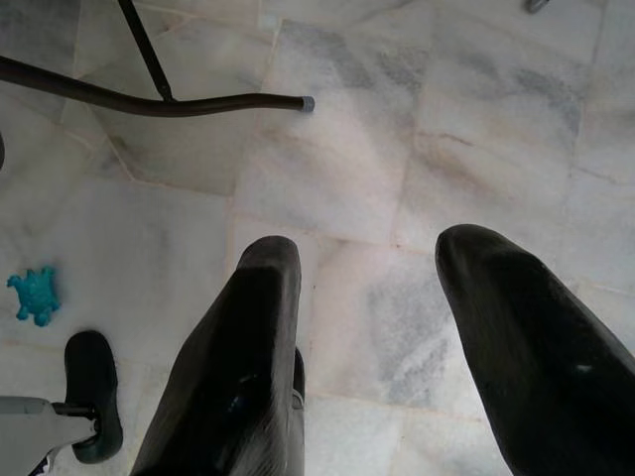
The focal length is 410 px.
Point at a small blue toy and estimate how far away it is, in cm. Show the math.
Pixel: (36, 290)
Edges: (30, 269), (36, 325)
Span in pixels = √((36 - 30)² + (325 - 269)²) = 56 px
Actual span ≈ 8.7 cm
Depth = focal length · actual span / span in pixels = 410 · 8.7 / 56 = 63.7 cm
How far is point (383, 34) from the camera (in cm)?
71.2
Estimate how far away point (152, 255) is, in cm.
65.3
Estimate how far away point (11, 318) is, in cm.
63.4
